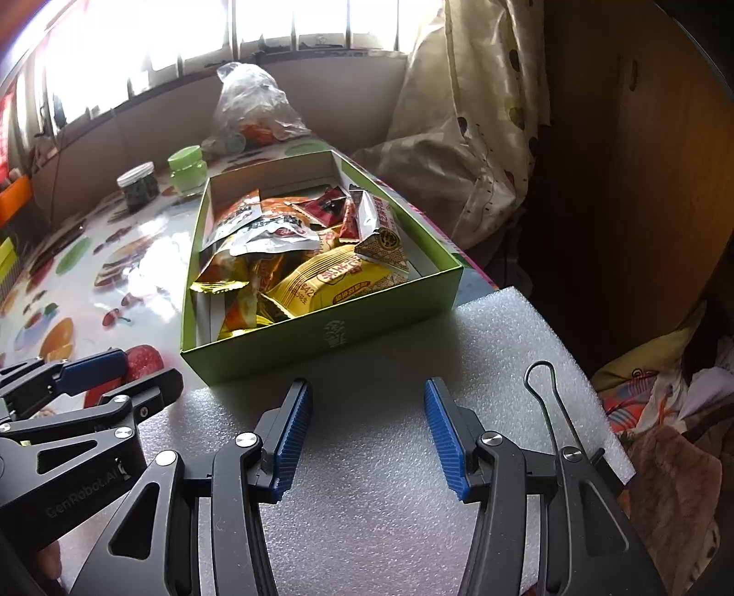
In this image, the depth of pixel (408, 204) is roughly 267 millimetres.
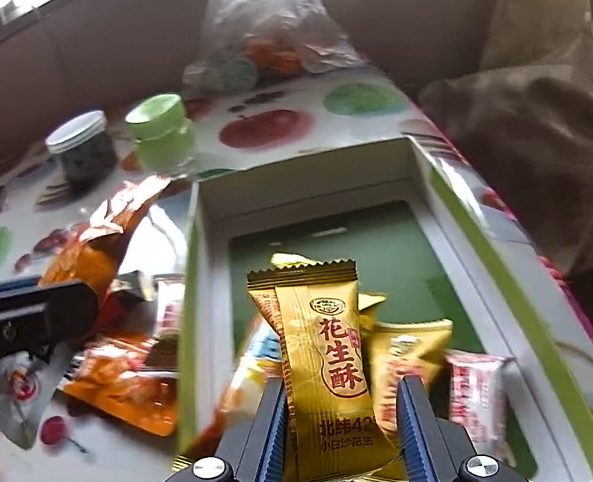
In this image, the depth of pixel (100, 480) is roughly 160 millimetres.
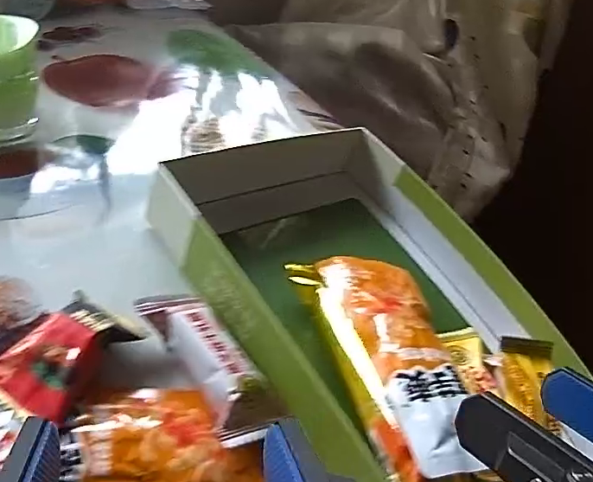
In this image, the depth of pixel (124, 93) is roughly 349 millimetres.
